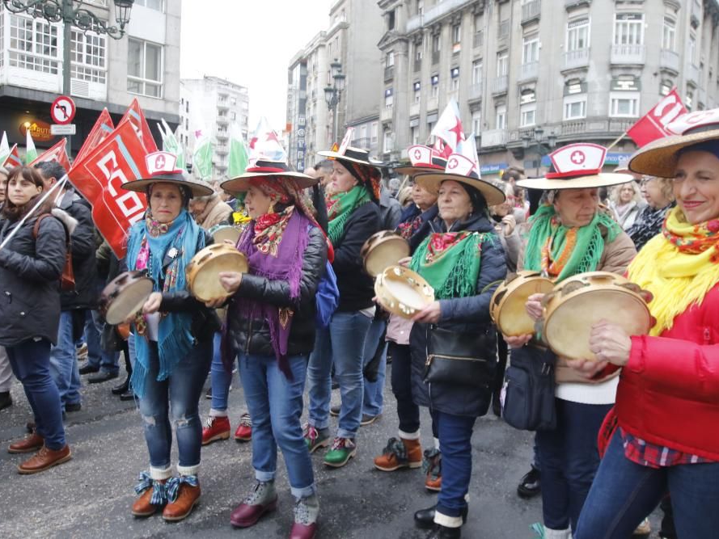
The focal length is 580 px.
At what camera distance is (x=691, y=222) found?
2030mm

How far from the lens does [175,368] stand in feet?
11.7

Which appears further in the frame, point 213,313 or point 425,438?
point 425,438

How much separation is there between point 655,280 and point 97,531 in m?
3.31

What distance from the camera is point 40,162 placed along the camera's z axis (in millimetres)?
5213

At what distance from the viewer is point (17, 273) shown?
4113 mm

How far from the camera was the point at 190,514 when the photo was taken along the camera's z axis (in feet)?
12.0

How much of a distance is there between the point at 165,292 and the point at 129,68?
2359 centimetres

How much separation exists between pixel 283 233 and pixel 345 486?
1.88 meters

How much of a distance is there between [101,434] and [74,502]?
1252mm

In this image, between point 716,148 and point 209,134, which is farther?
point 209,134

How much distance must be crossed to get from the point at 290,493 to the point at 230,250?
1809mm

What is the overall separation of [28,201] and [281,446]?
9.02ft

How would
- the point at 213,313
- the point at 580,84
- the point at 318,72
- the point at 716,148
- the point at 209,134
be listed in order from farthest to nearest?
the point at 318,72 > the point at 580,84 > the point at 209,134 > the point at 213,313 > the point at 716,148

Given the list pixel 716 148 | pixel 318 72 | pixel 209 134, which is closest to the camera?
pixel 716 148

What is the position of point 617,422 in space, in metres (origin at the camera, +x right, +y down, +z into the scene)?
(1.00, 0.59, 2.27)

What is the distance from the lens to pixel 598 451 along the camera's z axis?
2.64 m

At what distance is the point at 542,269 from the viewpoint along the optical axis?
3017 mm

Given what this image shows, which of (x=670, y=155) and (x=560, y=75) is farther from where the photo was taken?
(x=560, y=75)

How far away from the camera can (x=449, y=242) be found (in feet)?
10.9

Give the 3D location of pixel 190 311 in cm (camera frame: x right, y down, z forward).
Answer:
(-100, 25, 347)

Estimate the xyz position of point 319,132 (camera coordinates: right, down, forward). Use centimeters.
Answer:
(-464, -1613, 6853)

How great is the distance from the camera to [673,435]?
1.96 meters
